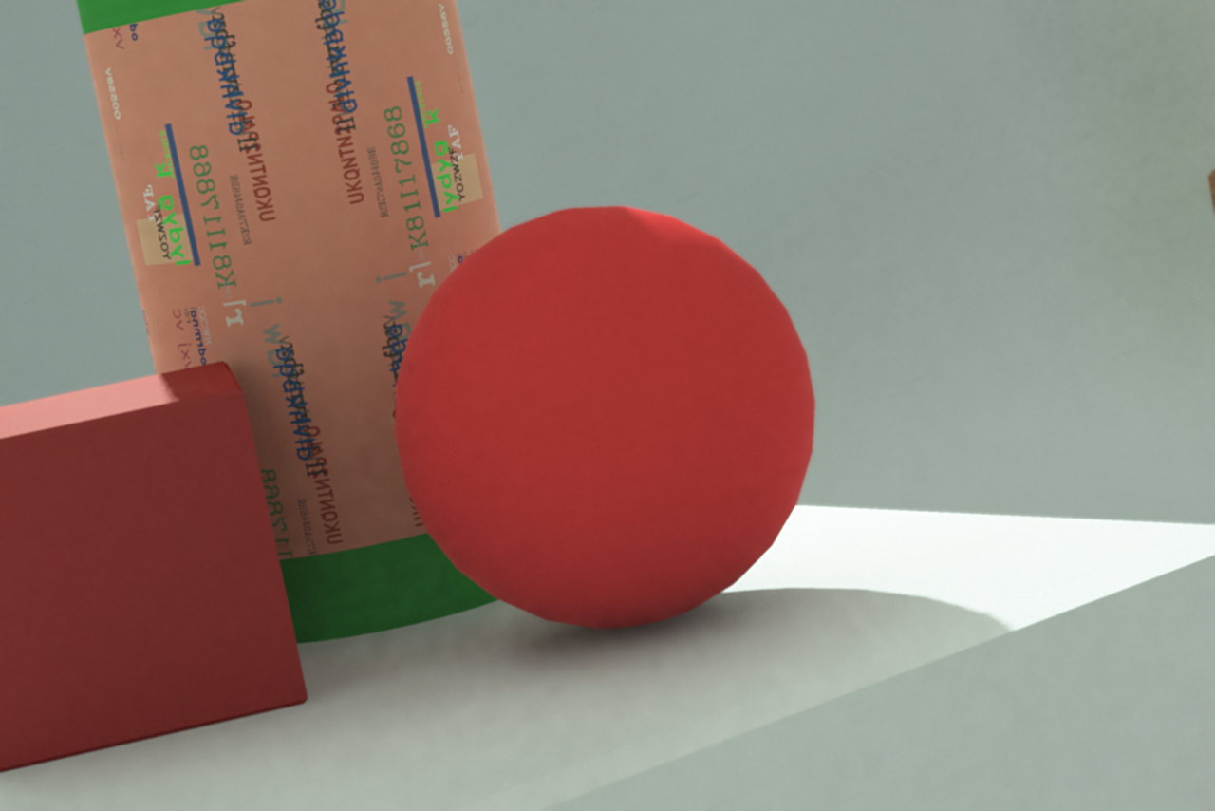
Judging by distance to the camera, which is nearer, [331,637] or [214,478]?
[214,478]

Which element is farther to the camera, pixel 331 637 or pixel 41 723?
pixel 331 637

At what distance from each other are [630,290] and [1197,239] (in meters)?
3.611

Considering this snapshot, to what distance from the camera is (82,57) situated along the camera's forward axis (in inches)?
185.82

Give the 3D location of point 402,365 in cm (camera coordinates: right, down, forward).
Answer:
(-3.2, -0.6, 46.8)

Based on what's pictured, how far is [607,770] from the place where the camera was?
0.388m

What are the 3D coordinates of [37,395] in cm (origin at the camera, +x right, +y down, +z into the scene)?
(-93.6, -1.6, 490.1)

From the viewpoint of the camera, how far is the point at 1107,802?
432 millimetres

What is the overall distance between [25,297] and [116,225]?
0.230 metres

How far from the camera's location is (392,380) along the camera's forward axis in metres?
0.506

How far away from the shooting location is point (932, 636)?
427 mm

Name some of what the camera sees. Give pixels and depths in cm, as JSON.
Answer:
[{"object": "ball", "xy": [605, 417], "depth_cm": 44.0}]

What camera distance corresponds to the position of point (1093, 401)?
4079mm

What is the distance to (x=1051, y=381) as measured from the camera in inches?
161.45

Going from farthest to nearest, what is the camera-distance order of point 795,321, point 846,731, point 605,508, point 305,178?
point 795,321 → point 305,178 → point 605,508 → point 846,731

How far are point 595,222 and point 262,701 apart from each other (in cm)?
9.0

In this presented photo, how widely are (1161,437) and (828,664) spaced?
3.692m

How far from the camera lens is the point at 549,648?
1.547 feet
